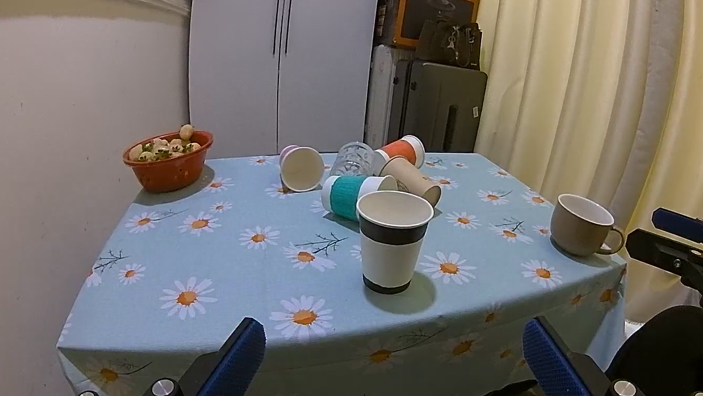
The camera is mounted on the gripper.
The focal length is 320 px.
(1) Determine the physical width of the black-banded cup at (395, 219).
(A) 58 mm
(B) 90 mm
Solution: (A)
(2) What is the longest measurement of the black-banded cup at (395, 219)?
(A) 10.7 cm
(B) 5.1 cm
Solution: (A)
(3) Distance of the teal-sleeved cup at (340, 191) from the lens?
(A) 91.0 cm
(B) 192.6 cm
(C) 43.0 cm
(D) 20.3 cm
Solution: (C)
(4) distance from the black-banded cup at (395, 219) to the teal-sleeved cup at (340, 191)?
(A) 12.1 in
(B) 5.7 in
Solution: (B)
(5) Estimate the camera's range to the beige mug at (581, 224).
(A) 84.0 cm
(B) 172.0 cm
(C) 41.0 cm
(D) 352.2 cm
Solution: (C)
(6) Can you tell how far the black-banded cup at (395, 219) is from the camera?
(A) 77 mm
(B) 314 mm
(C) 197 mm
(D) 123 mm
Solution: (B)
